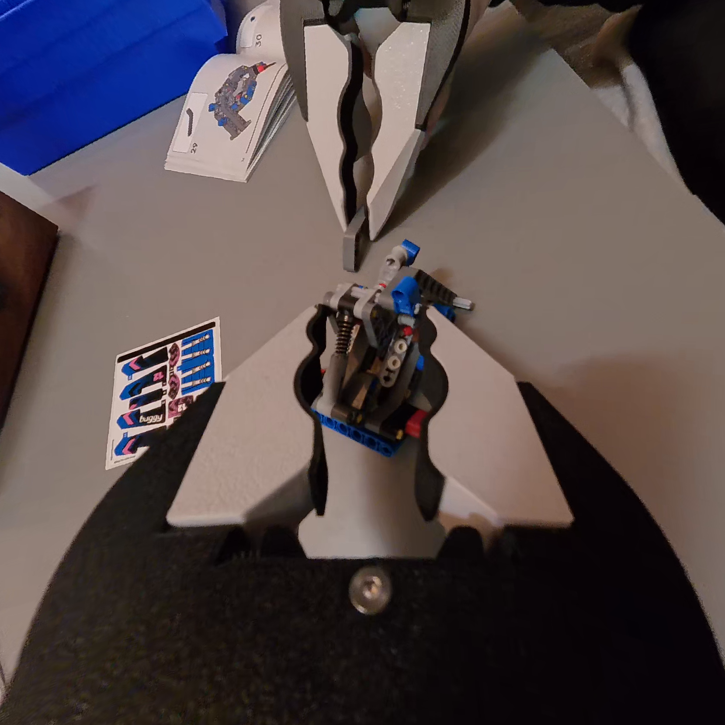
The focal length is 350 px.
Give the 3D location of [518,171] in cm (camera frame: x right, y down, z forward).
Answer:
(9.3, -11.5, 20.3)

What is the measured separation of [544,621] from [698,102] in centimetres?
28.0

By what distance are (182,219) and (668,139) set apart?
13.66 inches

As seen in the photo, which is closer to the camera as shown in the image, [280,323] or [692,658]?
[692,658]

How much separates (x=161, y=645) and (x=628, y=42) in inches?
15.00

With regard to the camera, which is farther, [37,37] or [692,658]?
[37,37]

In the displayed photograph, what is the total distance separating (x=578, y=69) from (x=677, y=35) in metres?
0.05

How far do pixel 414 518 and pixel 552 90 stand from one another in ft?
0.88

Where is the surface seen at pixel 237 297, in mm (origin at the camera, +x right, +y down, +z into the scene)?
(-85, -45, 240)

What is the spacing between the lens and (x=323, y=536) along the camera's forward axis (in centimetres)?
17.2

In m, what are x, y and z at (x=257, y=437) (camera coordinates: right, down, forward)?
(-0.024, 0.016, 0.080)

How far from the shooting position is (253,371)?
99 mm

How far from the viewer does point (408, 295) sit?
0.14 metres

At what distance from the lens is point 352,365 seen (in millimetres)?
151

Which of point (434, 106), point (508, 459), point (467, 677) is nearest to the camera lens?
point (467, 677)

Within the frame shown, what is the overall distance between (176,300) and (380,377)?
183mm

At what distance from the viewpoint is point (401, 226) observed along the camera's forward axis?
217mm

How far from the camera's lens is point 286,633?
4.8 cm

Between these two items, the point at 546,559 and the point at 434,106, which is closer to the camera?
the point at 546,559

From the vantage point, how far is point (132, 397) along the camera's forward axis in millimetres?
239

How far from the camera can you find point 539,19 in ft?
0.79

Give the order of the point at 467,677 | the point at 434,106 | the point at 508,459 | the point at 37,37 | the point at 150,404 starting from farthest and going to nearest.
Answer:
the point at 37,37, the point at 150,404, the point at 434,106, the point at 508,459, the point at 467,677

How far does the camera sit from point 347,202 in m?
0.20
